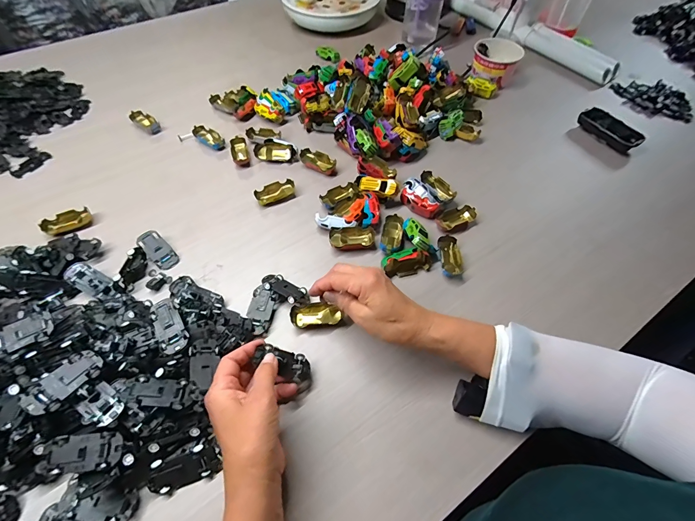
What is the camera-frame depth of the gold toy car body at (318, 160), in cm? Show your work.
Edge pixels: (299, 154), (336, 169)
Physical size across the view ≈ 7.0 cm
Size in pixels = √((336 − 299)² + (169 − 154)²) = 40 px
Focal length ≈ 330 px
Distance from the camera = focal length × physical size / size in pixels = 330 × 7.0 / 40 = 57.8 cm
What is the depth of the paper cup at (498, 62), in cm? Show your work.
Edge pixels: (506, 39), (483, 78)
Physical size across the view ≈ 9.5 cm
Size in pixels = √((506 − 483)² + (78 − 39)²) = 45 px
Distance from the camera = focal length × physical size / size in pixels = 330 × 9.5 / 45 = 69.7 cm
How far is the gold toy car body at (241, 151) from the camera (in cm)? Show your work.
Edge pixels: (235, 136), (244, 167)
Physical size across the view ≈ 5.8 cm
Size in pixels = √((244 − 235)² + (167 − 136)²) = 32 px
Distance from the camera = focal length × physical size / size in pixels = 330 × 5.8 / 32 = 59.8 cm
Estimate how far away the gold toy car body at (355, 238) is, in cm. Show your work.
Edge pixels: (329, 240), (375, 236)
Physical size across the view ≈ 6.7 cm
Size in pixels = √((375 − 329)² + (240 − 236)²) = 46 px
Distance from the camera = focal length × physical size / size in pixels = 330 × 6.7 / 46 = 48.1 cm
